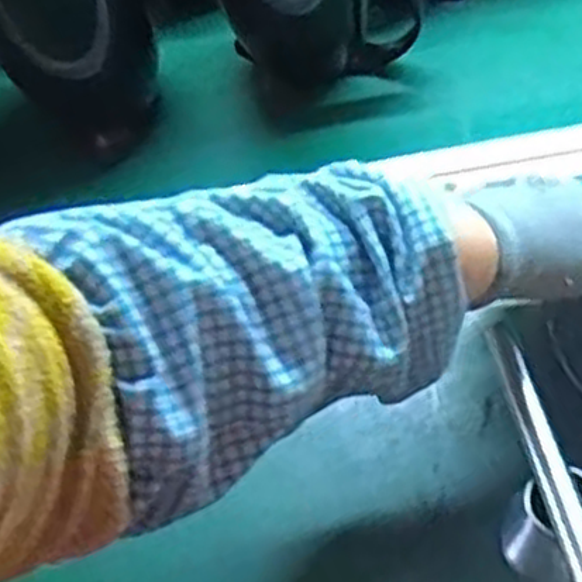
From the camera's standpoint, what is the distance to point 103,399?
0.351 metres

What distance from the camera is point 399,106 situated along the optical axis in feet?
2.437

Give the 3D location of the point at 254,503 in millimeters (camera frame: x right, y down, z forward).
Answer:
(-20, 121, 591)

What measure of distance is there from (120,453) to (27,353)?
0.051 m

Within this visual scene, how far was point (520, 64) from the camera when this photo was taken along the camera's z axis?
75.2 centimetres

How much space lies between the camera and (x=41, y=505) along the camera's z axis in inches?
13.99

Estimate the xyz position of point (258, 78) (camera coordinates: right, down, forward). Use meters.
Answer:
(-0.026, -0.171, 0.791)

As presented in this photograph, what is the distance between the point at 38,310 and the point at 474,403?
327 millimetres

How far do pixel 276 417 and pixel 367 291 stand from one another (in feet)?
0.232

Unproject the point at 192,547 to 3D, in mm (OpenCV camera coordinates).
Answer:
(-53, 141, 580)

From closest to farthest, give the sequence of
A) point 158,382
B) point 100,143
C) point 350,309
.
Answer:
1. point 158,382
2. point 350,309
3. point 100,143

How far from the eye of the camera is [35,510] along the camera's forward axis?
35.5cm

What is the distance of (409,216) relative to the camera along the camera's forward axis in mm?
439

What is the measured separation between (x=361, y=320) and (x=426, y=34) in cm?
40.0

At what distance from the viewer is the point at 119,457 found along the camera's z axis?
1.178 feet

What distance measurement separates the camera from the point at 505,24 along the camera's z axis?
78.2cm

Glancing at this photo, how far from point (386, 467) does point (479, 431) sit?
0.194 feet

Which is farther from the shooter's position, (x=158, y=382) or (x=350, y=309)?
(x=350, y=309)

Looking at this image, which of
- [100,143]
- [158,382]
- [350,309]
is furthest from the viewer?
[100,143]

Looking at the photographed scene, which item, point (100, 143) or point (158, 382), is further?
point (100, 143)

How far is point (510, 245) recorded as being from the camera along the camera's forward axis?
48.0 centimetres
